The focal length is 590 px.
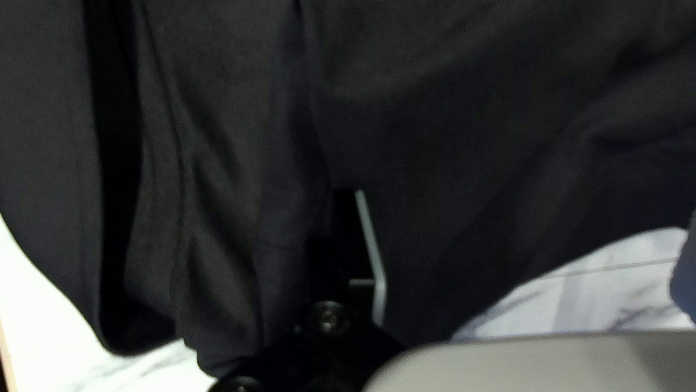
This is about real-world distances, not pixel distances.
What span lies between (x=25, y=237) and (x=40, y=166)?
0.73 inches

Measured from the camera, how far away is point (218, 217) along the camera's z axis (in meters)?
0.15

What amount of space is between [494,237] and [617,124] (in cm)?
5.2

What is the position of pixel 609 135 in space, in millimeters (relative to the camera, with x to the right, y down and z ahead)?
(82, -19, 198)

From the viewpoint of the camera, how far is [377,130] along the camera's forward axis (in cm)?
16.2

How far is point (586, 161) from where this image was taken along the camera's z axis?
198 mm

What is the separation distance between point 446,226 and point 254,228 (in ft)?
0.20

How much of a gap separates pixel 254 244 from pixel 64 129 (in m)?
0.06

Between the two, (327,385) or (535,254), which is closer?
(327,385)

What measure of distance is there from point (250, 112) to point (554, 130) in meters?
0.10

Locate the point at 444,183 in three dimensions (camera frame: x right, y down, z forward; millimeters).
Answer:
(28, -4, 179)

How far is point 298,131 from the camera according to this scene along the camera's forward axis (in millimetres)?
157

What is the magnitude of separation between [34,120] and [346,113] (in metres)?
0.08

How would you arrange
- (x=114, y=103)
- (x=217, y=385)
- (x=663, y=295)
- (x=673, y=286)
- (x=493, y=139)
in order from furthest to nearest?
(x=663, y=295) → (x=493, y=139) → (x=673, y=286) → (x=114, y=103) → (x=217, y=385)

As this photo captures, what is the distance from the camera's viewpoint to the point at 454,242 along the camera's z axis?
0.19 meters

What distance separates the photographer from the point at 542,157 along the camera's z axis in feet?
0.64

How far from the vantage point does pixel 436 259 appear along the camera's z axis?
0.19 meters

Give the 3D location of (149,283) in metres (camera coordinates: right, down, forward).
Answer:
(-0.050, 0.022, 0.143)

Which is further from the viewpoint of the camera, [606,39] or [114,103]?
[606,39]

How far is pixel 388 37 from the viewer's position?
6.33 inches

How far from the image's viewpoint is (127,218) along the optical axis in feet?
0.47

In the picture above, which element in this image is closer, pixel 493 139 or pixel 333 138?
pixel 333 138

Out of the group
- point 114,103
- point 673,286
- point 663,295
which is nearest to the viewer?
point 114,103
